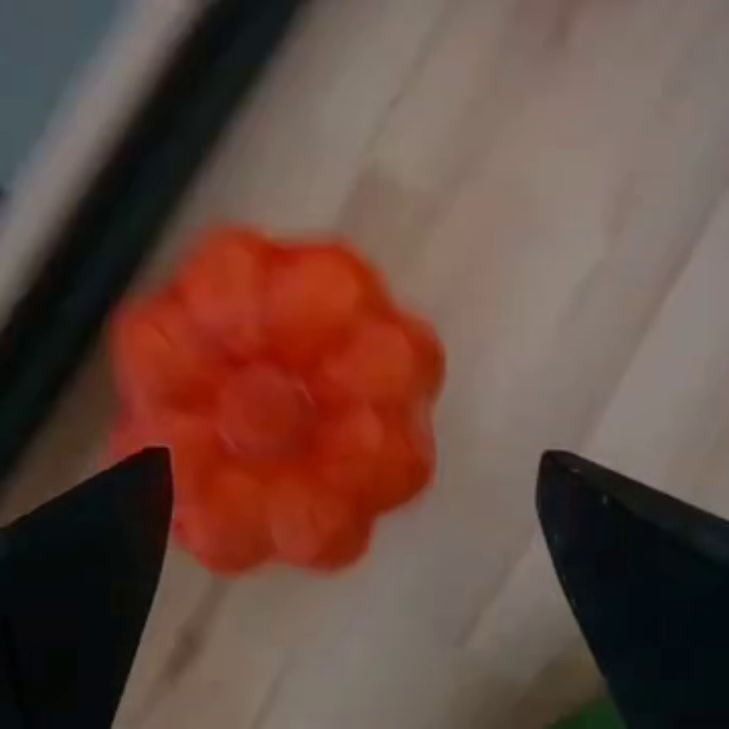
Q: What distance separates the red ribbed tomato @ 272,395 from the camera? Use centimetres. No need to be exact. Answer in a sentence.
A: The red ribbed tomato @ 272,395 appears at a camera distance of 14 centimeters.
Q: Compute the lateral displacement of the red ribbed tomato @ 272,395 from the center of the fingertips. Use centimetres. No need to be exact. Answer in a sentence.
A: The lateral offset of the red ribbed tomato @ 272,395 from the gripper fingertips is 2 centimeters left.
